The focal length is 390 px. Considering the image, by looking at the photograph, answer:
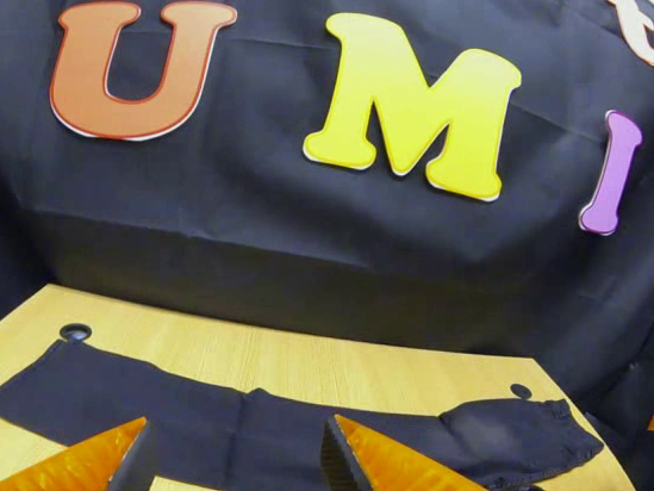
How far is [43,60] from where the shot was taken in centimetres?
42.9

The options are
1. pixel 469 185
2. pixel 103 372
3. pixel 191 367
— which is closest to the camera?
pixel 103 372

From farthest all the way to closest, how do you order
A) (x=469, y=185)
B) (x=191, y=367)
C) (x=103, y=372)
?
(x=469, y=185), (x=191, y=367), (x=103, y=372)

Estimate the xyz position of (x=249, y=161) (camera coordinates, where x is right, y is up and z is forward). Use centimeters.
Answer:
(-11.0, 14.2, 54.3)

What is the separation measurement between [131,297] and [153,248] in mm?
141

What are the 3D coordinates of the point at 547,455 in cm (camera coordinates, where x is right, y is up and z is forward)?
(34.5, -32.6, 40.8)

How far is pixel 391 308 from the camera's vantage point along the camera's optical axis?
0.68 metres

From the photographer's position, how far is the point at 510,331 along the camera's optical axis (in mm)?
756

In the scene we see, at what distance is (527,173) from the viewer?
0.61m

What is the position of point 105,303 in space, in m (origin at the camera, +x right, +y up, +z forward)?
(-0.401, -0.116, 0.601)

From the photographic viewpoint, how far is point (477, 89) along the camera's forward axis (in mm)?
547

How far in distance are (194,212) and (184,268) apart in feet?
0.37

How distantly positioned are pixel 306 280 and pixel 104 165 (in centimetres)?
39.5

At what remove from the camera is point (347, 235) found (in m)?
0.60

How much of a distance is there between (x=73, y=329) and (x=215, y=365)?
0.24 m

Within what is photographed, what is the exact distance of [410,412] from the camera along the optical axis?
1.701 ft

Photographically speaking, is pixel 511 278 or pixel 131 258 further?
pixel 511 278

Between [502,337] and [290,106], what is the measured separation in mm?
673

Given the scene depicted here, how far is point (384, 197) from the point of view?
58.5cm

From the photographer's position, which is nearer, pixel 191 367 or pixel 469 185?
pixel 191 367

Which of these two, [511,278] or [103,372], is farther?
[511,278]

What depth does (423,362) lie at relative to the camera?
27.10 inches

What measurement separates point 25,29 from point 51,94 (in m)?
0.17
